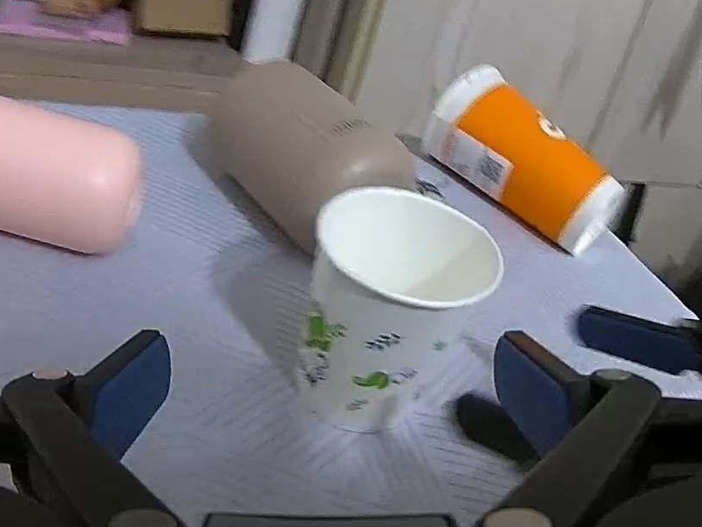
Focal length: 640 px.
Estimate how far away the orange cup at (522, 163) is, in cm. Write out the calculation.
Real size ≈ 6.7 cm
Opposite edges: (492, 197), (556, 127)
Apparent size = √((556 − 492)² + (197 − 127)²) = 95 px
Depth = focal length × real size / apparent size = 640 × 6.7 / 95 = 45.1 cm
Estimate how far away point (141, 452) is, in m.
0.21
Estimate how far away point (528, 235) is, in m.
0.43
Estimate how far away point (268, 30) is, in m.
0.78
